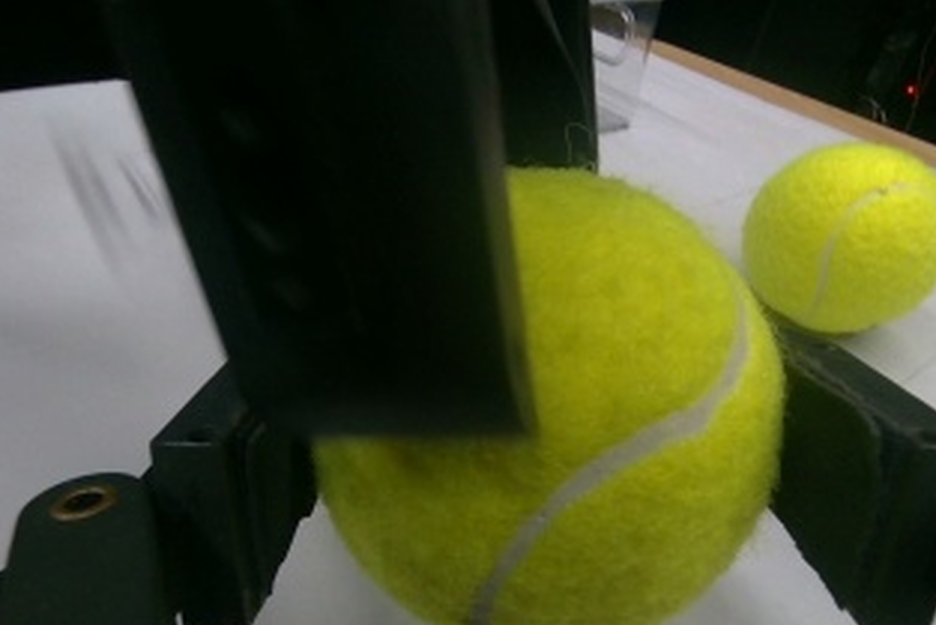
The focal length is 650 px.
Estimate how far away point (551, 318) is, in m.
0.062
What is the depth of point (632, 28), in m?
0.336
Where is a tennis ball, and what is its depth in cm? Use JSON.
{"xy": [847, 234], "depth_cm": 20.3}
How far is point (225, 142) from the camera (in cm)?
4.2
